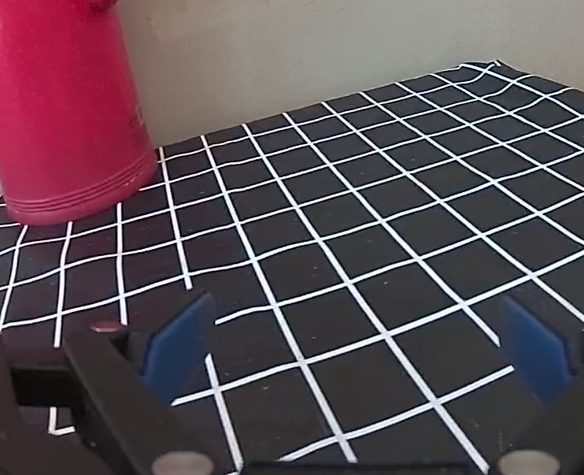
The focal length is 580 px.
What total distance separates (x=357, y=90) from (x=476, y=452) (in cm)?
42.6

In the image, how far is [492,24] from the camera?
1.829 feet

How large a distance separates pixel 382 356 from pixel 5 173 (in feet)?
1.042

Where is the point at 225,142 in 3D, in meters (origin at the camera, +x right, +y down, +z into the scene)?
(-0.056, -0.078, 0.481)

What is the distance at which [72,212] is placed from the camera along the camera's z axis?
15.73 inches

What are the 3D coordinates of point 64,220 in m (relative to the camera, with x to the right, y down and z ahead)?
(-0.164, -0.009, 0.401)

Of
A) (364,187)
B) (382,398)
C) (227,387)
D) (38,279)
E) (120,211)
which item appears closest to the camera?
(382,398)

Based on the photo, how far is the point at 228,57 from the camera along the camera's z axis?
1.655 ft

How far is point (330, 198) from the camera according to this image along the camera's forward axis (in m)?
0.364

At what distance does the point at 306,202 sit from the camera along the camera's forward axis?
0.364 meters

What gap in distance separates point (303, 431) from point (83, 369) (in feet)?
0.469

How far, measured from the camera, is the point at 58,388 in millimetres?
88

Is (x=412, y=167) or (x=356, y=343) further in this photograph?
(x=412, y=167)

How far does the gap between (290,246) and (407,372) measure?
12.0 centimetres

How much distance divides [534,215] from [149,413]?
0.276 meters

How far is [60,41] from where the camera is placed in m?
0.358

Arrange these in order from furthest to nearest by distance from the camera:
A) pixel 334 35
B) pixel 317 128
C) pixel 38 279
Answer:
pixel 334 35
pixel 317 128
pixel 38 279

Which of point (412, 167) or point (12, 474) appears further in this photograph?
point (412, 167)

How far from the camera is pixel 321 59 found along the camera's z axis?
528 millimetres

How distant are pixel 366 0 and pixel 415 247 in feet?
1.021

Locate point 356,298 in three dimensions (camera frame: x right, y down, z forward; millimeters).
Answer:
(30, 29, 273)

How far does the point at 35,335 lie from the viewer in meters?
0.289

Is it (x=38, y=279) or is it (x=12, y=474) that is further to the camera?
(x=38, y=279)
